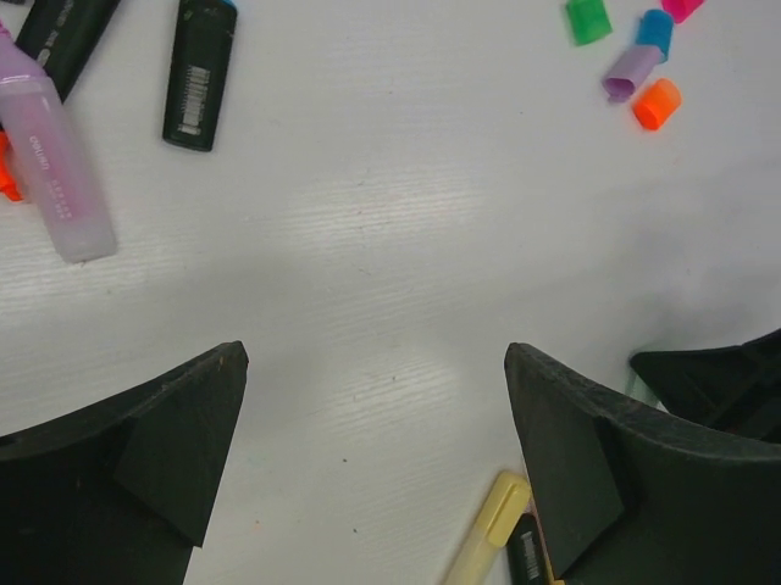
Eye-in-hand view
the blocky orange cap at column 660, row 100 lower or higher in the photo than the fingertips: Higher
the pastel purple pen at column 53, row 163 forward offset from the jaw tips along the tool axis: 4 in
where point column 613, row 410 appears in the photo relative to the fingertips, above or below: Below
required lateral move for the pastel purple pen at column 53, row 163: Left
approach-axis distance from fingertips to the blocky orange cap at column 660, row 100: 10 in
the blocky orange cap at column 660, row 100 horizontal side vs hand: Right
